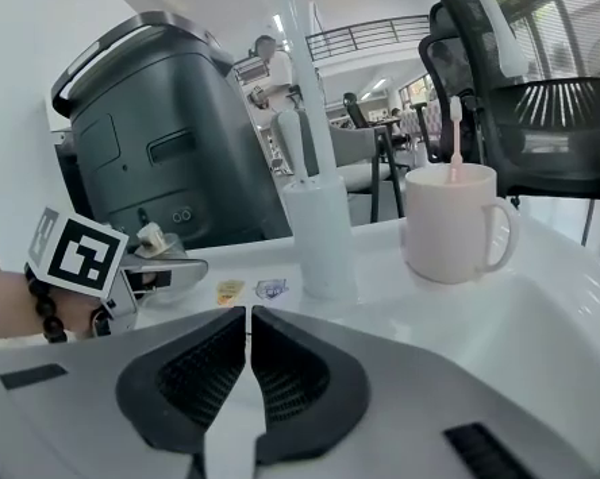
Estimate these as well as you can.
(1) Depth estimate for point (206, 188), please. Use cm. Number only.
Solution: 40.7
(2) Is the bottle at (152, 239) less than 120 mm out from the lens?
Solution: No.
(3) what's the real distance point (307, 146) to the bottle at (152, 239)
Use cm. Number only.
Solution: 69.5
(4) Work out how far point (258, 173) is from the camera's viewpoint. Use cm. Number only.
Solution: 51.8
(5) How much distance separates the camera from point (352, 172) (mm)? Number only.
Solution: 817
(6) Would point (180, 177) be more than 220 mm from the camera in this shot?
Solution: Yes.
